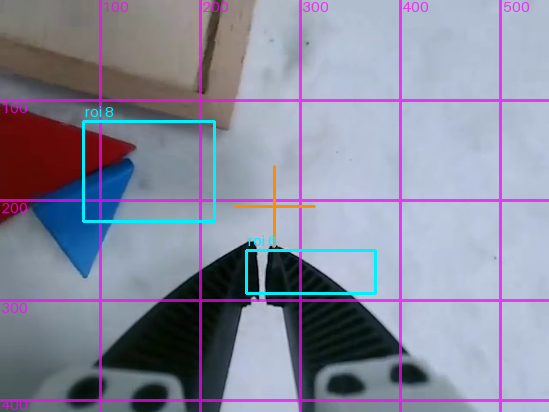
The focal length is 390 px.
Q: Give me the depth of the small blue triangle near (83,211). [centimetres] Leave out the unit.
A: 13.3
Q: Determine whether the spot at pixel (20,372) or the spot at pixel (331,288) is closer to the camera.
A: spot at pixel (331,288)
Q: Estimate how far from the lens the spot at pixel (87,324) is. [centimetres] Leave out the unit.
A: 15.4
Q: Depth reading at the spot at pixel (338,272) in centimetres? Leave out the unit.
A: 15.3
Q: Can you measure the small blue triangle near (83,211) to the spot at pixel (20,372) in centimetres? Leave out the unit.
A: 8.1
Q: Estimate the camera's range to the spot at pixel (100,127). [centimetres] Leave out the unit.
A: 13.5
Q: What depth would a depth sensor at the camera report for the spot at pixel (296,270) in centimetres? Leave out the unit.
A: 11.6
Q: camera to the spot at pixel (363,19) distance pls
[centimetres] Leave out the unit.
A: 13.1
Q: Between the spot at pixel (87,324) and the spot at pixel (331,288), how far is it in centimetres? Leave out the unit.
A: 10.4
